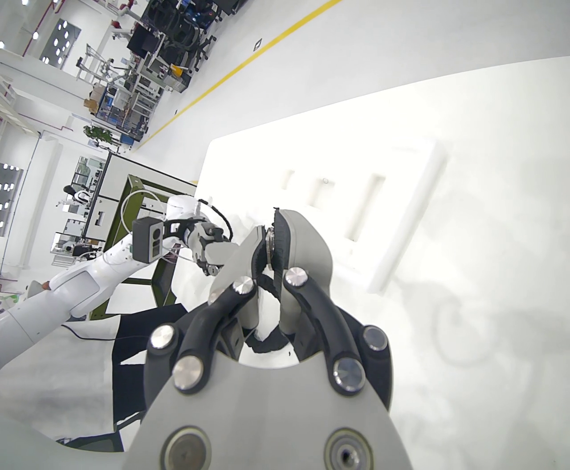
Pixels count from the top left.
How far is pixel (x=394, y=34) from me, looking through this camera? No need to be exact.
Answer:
Approx. 105 cm
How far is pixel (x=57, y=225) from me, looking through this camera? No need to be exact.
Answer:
Approx. 439 cm
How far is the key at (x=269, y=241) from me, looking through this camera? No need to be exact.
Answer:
Approx. 11 cm
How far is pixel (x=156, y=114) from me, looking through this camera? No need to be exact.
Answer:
Approx. 508 cm
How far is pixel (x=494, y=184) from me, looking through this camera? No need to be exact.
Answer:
Approx. 22 cm
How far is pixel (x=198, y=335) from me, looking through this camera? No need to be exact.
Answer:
Approx. 7 cm
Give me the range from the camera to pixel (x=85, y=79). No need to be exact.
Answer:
Approx. 457 cm
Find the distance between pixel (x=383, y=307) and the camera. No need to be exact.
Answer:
Approx. 28 cm
